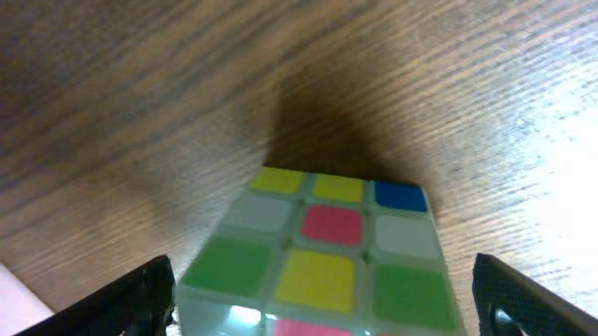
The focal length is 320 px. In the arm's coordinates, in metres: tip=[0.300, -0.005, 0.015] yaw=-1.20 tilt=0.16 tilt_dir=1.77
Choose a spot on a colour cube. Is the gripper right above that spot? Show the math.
Colour cube: at (319, 264)
Where the gripper would land: (325, 223)
Error right in the picture ≈ 0.004 m
Error up in the picture ≈ 0.019 m, ignoring height (the point only appears below the landing spot because of the viewpoint)
Picture right, in the arm's axes = (cos(yaw), sin(yaw)) = (cos(-1.20), sin(-1.20)) = (0.362, -0.932)
Picture up, in the arm's axes = (-sin(yaw), cos(yaw)) = (0.932, 0.362)
Move = error right * picture right + error up * picture up = 0.004 * (0.362, -0.932) + 0.019 * (0.932, 0.362) = (0.019, 0.003) m
New position = tip + move = (0.300, -0.005) + (0.019, 0.003) = (0.319, -0.002) m
Distance to move = sqrt(0.019^2 + 0.003^2) = 0.019 m
Lined up (within 0.02 m)? 0.019 < 0.02, so yes
